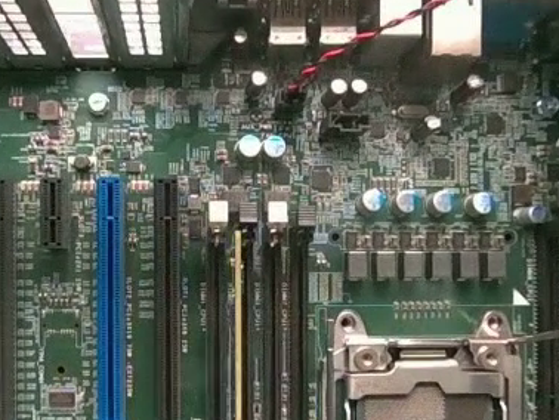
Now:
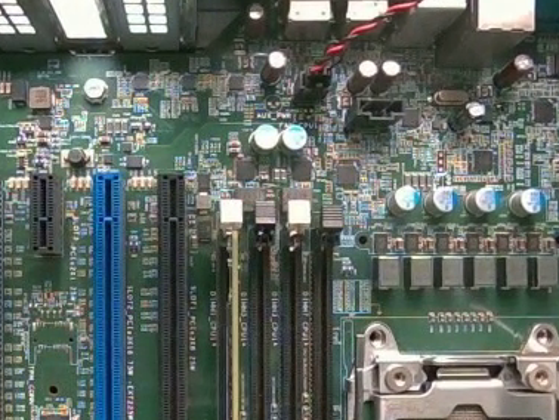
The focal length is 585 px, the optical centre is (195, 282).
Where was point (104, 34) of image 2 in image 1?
[106, 54]
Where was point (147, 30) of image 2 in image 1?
[144, 51]
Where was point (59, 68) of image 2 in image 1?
[66, 84]
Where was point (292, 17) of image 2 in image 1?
[272, 40]
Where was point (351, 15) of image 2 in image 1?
[324, 39]
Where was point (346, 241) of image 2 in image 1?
[320, 238]
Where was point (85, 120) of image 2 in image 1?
[89, 130]
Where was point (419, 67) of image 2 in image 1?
[385, 84]
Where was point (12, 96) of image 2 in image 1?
[24, 109]
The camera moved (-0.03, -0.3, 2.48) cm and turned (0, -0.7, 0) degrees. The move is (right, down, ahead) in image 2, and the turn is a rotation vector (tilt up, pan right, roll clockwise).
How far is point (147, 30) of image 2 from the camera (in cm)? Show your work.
Match in image 1: (144, 51)
Lens distortion: small
With the camera's turn undone = (144, 51) rotated by (0, 0.7, 0) degrees = (151, 51)
Shift in y = 51 - 30 = 21 px
Pixels from centre = 51 - 282 = -231 px
Depth = (focal length * move down - pixels from centre * move ahead) / shift = (585 * (-0.3) - (-231) * 2.48) / 21 = (-175.5 - (-572.88)) / 21 = 397.38 / 21 = 18.9 cm
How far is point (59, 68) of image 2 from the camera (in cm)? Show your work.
Match in image 1: (66, 84)
Lens distortion: small
With the camera's turn undone = (66, 84) rotated by (0, 0.7, 0) degrees = (73, 85)
Shift in y = 85 - 68 = 17 px
Pixels from centre = 85 - 282 = -197 px
Depth = (focal length * move down - pixels from centre * move ahead) / shift = (585 * (-0.3) - (-197) * 2.48) / 17 = (-175.5 - (-488.56)) / 17 = 313.06 / 17 = 18.4 cm
